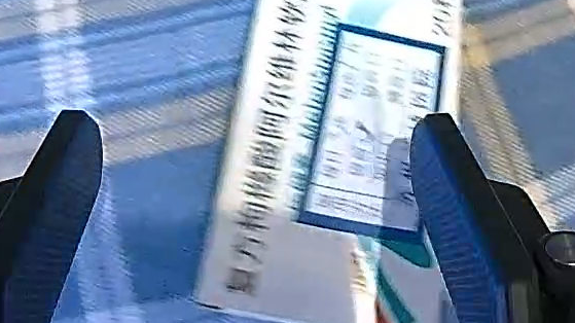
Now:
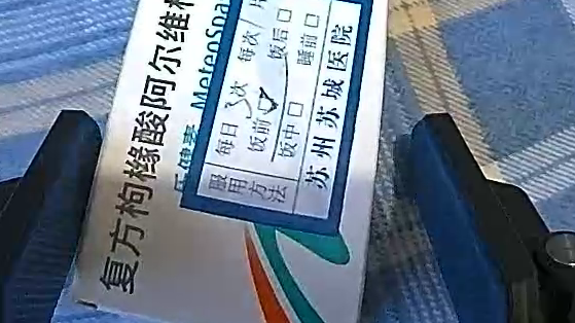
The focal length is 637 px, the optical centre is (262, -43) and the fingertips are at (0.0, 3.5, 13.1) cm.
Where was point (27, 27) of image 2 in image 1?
[131, 60]
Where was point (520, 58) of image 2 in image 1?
[557, 93]
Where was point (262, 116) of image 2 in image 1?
[361, 146]
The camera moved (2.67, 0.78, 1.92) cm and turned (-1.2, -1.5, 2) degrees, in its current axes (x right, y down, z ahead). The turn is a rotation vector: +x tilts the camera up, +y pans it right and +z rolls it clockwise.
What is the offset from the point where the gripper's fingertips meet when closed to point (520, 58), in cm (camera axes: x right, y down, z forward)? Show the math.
Same point in image 1: (557, 93)
Lens distortion: too large to triangulate
Estimated depth ≈ 14.1 cm
Right of the camera ≈ 6.1 cm
Down from the camera ≈ 2.4 cm
From the fingertips = (right, down, depth) − fingertips = (6.1, 2.4, 14.1) − (0.0, 3.5, 13.1) = (6.1, -1.1, 1.0) cm
Would the fingertips close on that exact spot? no
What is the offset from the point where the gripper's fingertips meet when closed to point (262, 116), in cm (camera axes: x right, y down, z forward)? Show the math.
Same point in image 1: (361, 146)
Lens distortion: small
Corrected for the turn = (361, 146) rotated by (1.2, 1.5, -2) degrees = (384, 129)
Shift in x = 384 − 262 = 122 px
Pixels from centre = 384 − 262 = 122 px
Depth = (focal length × move right − pixels from centre × move ahead) / shift = (637 × 2.67 − 122 × 1.92) / 122 = (1700.79 − 234.24) / 122 = 1466.55 / 122 = 12.0 cm
Right of the camera = (x − centre x) × depth / focal length = (262 − 262) × 12.0 / 637 = 0.0 cm
Down from the camera = (y − centre y) × depth / focal length = (116 − (-43)) × 12.0 / 637 = 3.0 cm
From the fingertips = (right, down, depth) − fingertips = (0.0, 3.0, 12.0) − (0.0, 3.5, 13.1) = (0.0, -0.5, -1.1) cm
Would the fingertips close on that exact spot? yes
